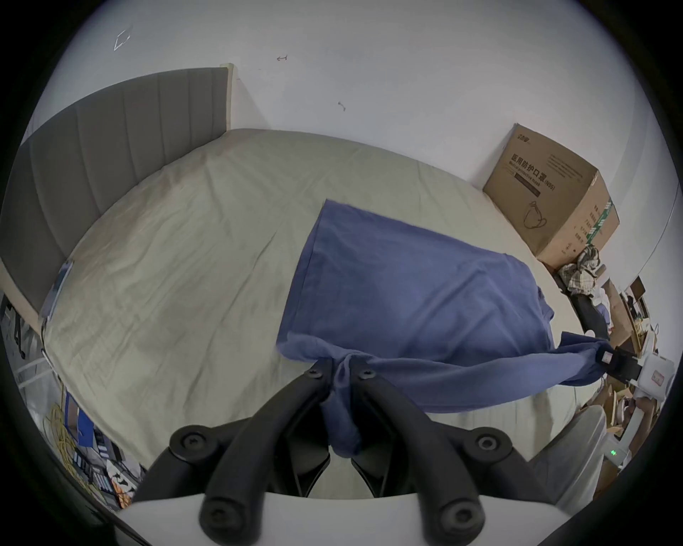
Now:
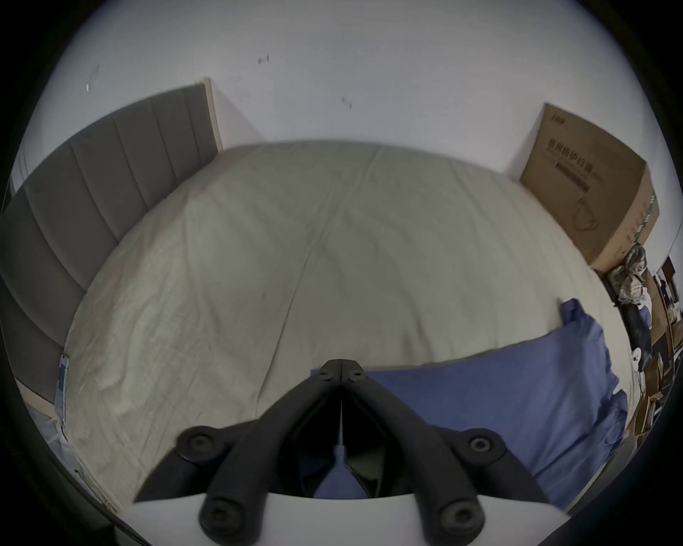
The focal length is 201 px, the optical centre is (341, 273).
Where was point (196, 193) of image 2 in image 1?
[213, 155]
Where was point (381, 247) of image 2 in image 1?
[349, 199]
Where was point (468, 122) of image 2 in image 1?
[440, 135]
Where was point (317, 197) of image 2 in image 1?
[309, 169]
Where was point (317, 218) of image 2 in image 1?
[308, 179]
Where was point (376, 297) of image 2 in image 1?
[341, 219]
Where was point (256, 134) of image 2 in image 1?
[262, 121]
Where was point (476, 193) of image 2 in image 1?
[432, 186]
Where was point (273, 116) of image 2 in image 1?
[279, 108]
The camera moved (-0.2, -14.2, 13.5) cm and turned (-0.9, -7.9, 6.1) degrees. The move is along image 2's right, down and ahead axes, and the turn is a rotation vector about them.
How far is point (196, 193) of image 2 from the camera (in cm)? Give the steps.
Match in image 1: (213, 155)
Lens distortion: too large to triangulate
Estimated depth ≈ 42.7 cm
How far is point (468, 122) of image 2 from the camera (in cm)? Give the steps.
Match in image 1: (440, 135)
Lens distortion: too large to triangulate
Estimated depth ≈ 57.7 cm
